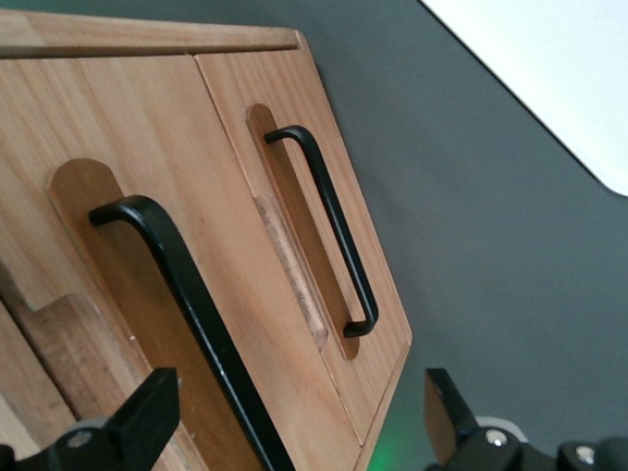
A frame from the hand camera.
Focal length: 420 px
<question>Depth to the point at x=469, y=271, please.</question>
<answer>about 16.1 inches</answer>
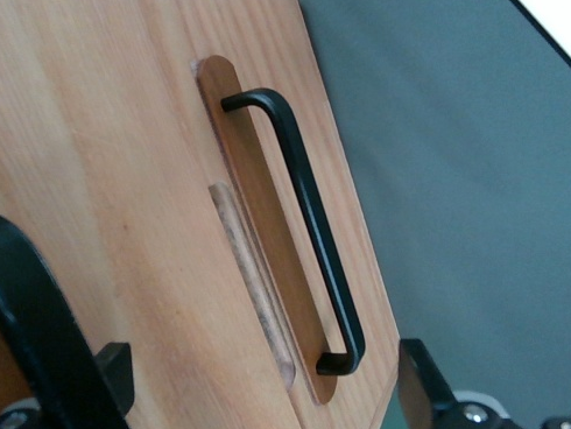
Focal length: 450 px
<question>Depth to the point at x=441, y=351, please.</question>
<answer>about 15.3 inches</answer>
